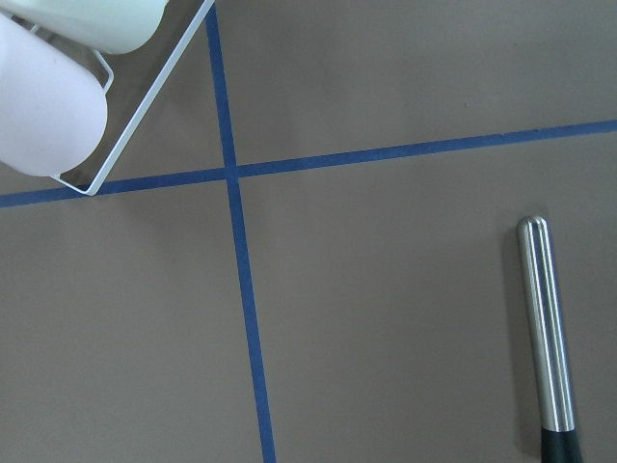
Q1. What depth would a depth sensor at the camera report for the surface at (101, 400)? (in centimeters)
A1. The camera is separated from the surface at (101, 400) by 35.9cm.

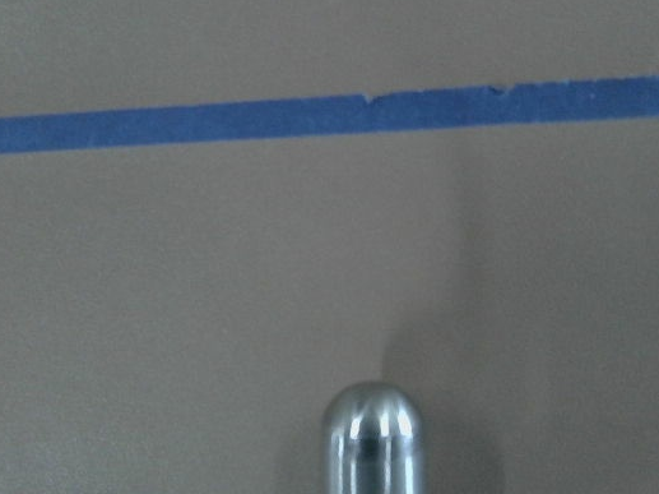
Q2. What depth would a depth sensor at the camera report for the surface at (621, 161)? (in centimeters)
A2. The camera is separated from the surface at (621, 161) by 14.7cm.

